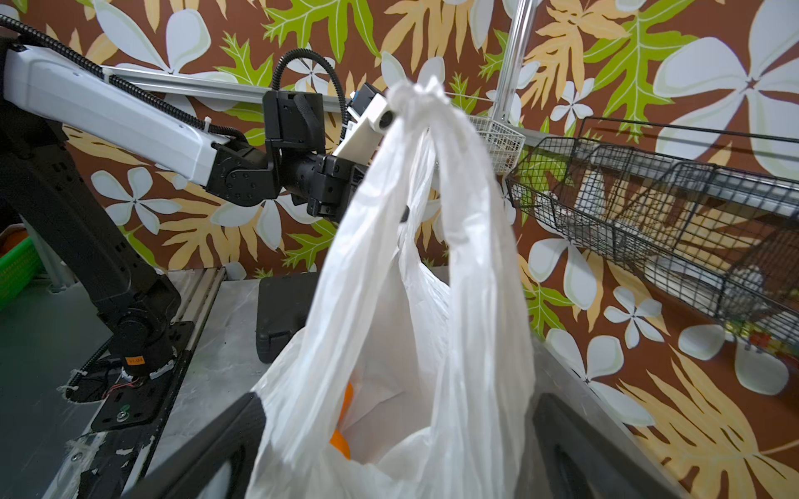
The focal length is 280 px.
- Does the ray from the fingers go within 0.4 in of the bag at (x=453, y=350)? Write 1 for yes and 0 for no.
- 0
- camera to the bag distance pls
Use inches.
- Approximately 3.9 in.
